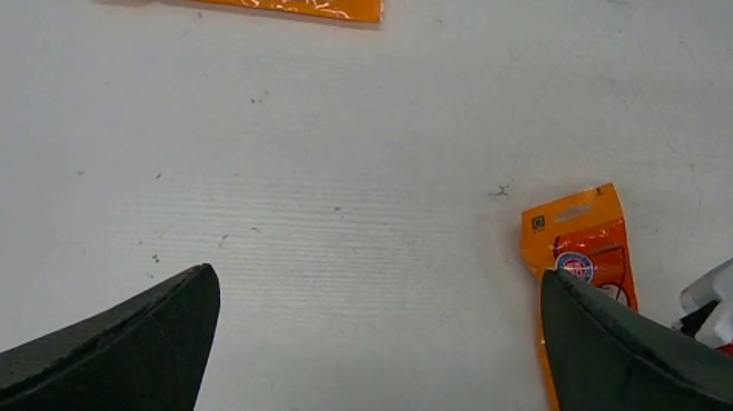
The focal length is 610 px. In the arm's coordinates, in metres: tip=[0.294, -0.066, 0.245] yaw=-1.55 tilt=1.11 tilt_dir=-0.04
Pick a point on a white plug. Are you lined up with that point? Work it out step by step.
White plug: at (729, 284)
Spot straight below the gripper: (351, 317)
Gap right in the picture: about 0.127 m
Gap up in the picture: about 0.006 m
Picture right, in the arm's axes = (cos(yaw), sin(yaw)) = (cos(-1.55), sin(-1.55)) = (0.021, -1.000)
Picture up, in the arm's axes = (-sin(yaw), cos(yaw)) = (1.000, 0.021)
Move = gap right * picture right + gap up * picture up = 0.127 * (0.021, -1.000) + 0.006 * (1.000, 0.021) = (0.009, -0.127) m
Goal = tip + move = (0.294, -0.066) + (0.009, -0.127) = (0.303, -0.193) m
Distance to move = sqrt(0.009^2 + (-0.127)^2) = 0.127 m
Lined up (within 0.02 m)? 0.127 >= 0.02, so no
